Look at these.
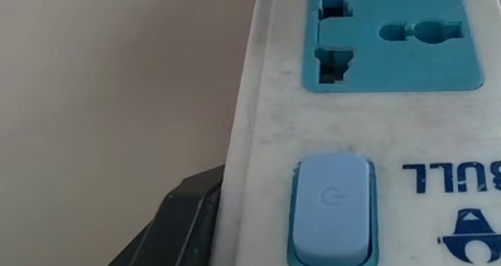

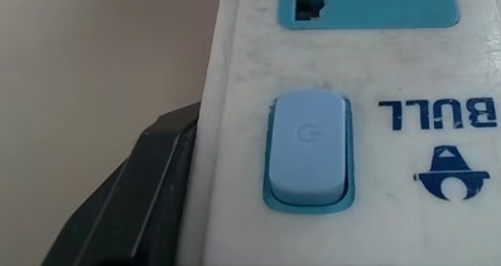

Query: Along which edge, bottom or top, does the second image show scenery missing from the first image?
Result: bottom
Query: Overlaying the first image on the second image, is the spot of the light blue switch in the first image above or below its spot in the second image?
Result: below
